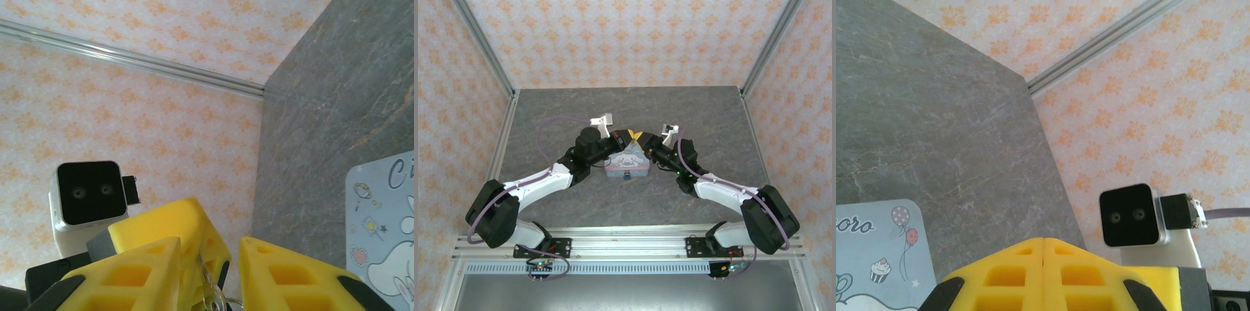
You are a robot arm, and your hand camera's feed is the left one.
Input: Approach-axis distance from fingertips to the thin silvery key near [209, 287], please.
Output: 7 mm
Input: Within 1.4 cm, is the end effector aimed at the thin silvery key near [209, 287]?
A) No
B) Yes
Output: A
